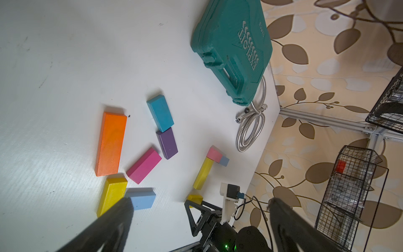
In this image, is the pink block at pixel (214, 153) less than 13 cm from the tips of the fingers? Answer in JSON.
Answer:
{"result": false}
